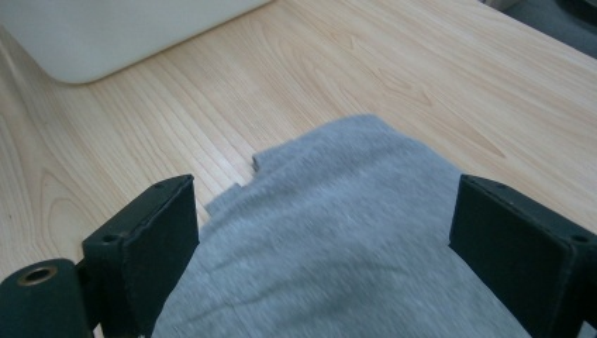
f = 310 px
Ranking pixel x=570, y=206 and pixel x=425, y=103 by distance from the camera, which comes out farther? Pixel x=425, y=103.
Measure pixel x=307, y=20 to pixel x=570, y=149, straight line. 272 mm.
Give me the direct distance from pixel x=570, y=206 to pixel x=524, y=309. 206 mm.
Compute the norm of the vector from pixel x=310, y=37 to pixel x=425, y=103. 136 mm.
